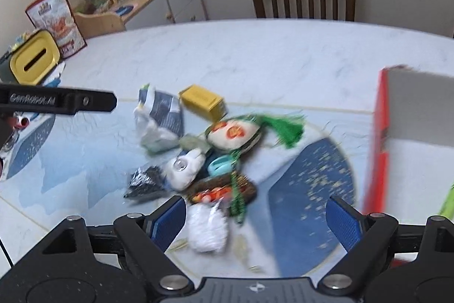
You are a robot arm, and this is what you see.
> I'd like to know the width of the box at (198,99).
[1] 1.9cm
[2] 4.0cm
[3] 5.9cm
[4] 2.8cm
2
> How much distance separates the camera from the box at (198,99)?
[1] 40.9cm
[2] 89.2cm
[3] 423.5cm
[4] 194.4cm
1
